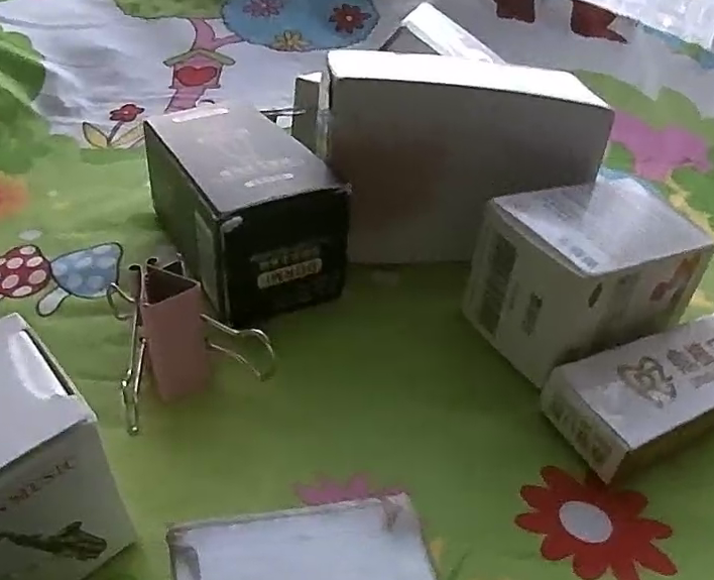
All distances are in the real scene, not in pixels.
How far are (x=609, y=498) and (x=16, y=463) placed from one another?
0.133 metres

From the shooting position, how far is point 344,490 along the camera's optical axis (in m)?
0.138

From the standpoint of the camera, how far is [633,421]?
0.140 meters

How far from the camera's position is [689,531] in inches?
5.25

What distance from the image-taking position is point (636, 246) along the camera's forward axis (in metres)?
0.160

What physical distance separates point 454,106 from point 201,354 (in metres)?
0.101

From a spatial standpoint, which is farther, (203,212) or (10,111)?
(10,111)

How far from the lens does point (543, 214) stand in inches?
6.51

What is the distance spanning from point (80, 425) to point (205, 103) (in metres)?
0.264

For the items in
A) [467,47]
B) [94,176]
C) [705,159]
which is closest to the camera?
[467,47]

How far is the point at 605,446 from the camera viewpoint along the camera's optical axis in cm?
14.0

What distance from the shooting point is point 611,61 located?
1.243 feet

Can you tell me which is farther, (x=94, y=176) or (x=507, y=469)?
(x=94, y=176)

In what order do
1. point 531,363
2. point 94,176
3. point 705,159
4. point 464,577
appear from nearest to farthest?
point 464,577, point 531,363, point 94,176, point 705,159

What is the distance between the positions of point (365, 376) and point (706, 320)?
11.2 cm

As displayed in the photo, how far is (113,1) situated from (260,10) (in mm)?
105

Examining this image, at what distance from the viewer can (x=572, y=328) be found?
153 mm

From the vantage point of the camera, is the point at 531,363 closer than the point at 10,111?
Yes

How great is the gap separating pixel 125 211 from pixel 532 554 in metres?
0.194

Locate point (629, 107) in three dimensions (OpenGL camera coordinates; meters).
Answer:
(0.165, 0.122, -0.352)

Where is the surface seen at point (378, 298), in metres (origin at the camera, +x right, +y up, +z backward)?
(0.007, -0.002, -0.196)

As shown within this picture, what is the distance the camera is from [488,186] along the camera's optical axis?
0.195 meters

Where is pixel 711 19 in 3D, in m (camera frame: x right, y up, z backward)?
(0.289, 0.248, -0.431)
